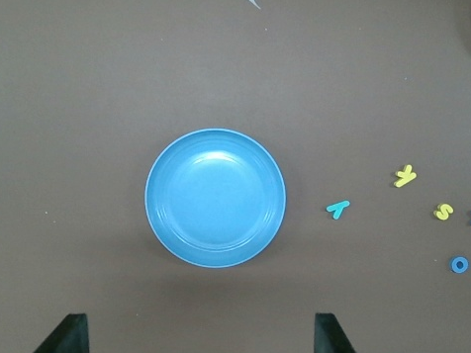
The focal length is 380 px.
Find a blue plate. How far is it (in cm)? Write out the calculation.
Position in the image: (214, 197)
Edge pixels: (144, 198), (286, 198)
Size in pixels = 286 - 144 = 142 px
Actual size ≈ 19.9 cm
Distance = focal length · actual size / size in pixels = 380 · 19.9 / 142 = 53.3 cm
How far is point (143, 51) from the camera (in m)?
0.548
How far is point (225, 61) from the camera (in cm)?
55.2
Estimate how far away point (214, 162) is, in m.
0.554
